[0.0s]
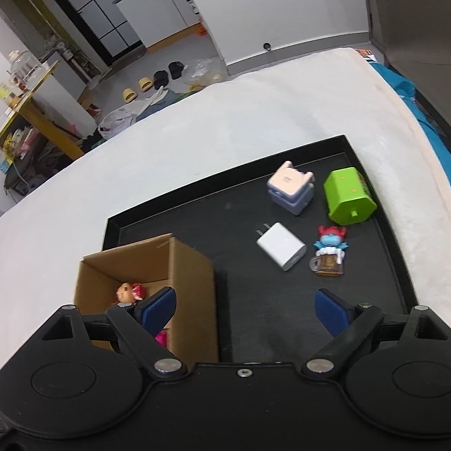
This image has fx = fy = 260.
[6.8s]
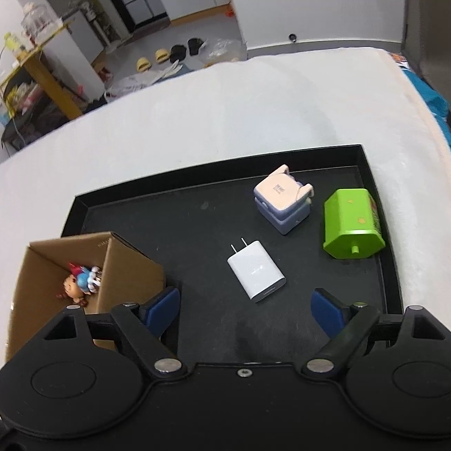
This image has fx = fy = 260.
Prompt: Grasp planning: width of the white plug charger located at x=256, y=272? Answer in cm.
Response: around 3.6 centimetres

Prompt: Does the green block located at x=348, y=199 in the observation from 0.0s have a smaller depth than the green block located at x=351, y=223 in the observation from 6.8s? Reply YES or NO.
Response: NO

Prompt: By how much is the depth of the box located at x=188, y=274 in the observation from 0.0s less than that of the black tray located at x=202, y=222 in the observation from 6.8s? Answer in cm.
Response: 4.2 centimetres

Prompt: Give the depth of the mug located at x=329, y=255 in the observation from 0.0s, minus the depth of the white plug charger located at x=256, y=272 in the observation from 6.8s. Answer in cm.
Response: 4.0 centimetres

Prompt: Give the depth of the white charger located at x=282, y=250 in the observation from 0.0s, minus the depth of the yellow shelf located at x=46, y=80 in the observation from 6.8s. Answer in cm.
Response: -52.1 centimetres

